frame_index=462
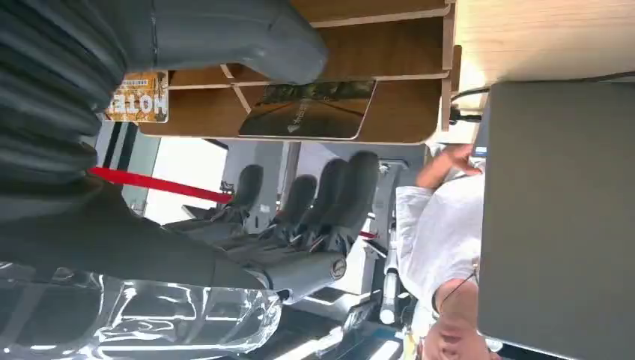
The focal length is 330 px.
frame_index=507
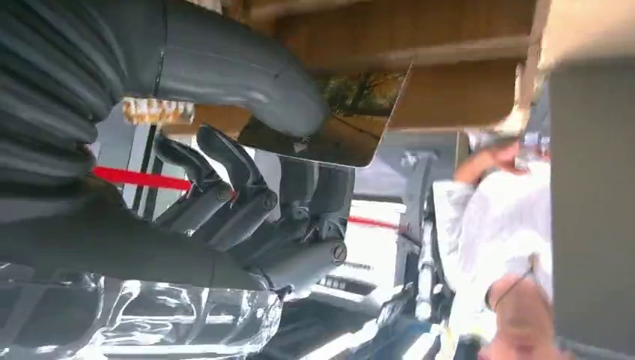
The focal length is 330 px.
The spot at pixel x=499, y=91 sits 13.8 cm from the camera.
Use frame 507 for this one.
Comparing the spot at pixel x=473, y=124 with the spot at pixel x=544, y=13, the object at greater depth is the spot at pixel x=473, y=124.
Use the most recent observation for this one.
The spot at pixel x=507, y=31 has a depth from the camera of 11.5 cm.
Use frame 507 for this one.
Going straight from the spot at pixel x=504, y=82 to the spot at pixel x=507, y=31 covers 2.8 cm.
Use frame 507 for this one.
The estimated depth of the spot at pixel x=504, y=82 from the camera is 13.8 cm.
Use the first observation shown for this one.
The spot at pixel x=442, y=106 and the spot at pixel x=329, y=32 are 6.0 cm apart.
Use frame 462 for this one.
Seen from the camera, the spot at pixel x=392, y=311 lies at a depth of 191.4 cm.
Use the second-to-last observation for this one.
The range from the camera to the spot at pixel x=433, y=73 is 12.4 cm.
